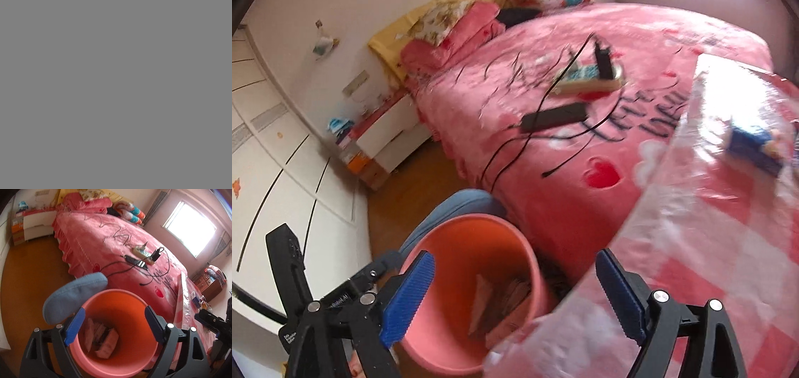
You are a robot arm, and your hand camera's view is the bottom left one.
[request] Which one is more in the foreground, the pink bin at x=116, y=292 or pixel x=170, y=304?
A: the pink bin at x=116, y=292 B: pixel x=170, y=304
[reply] A
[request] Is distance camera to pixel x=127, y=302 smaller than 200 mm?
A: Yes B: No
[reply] B
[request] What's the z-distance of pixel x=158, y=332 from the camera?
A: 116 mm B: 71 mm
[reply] B
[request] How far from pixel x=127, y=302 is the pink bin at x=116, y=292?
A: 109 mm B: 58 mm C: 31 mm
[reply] B
